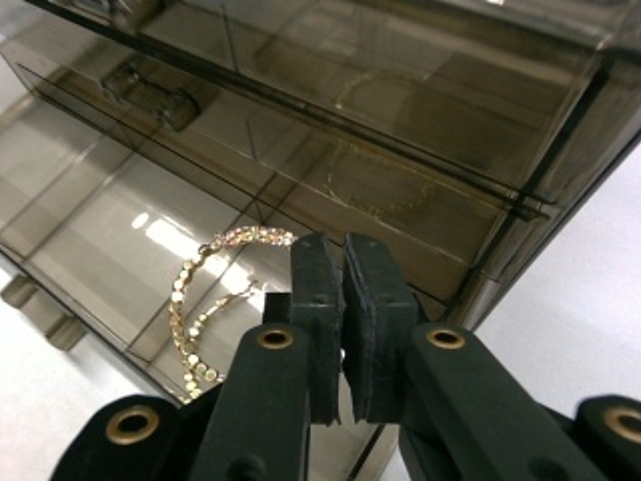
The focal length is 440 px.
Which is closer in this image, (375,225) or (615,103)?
(615,103)

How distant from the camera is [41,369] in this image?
0.473ft

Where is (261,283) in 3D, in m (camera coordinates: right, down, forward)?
(-0.021, 0.015, 0.156)

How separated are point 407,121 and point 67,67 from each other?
0.472 feet

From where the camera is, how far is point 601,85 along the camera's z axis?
0.207ft

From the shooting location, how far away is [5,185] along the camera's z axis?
7.27 inches

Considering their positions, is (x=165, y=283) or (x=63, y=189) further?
(x=63, y=189)

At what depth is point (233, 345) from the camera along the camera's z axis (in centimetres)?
14.5

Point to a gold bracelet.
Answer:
(205,301)

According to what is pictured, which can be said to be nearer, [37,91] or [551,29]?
[551,29]

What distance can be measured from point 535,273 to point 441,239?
64mm

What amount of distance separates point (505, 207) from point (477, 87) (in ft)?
0.092

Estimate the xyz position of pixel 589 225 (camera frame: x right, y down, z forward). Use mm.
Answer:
(99, -6, 166)

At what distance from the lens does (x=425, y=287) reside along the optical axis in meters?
0.122

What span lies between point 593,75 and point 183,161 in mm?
142

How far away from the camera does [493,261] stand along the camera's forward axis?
0.350 ft

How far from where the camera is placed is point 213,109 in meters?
0.126

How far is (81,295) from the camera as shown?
0.514 feet
